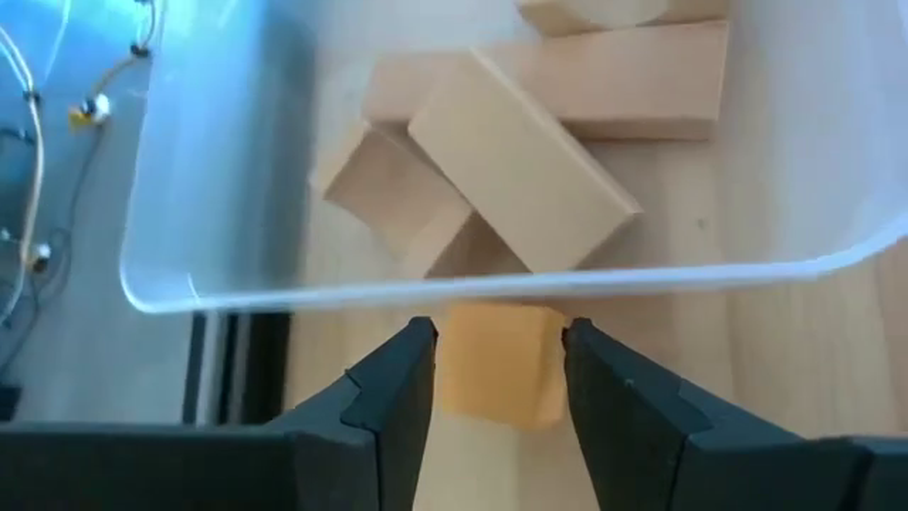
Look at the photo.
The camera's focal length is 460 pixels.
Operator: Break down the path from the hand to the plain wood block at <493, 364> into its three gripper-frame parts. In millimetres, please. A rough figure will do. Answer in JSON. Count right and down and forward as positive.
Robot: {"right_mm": -1, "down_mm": 12, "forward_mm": 10}
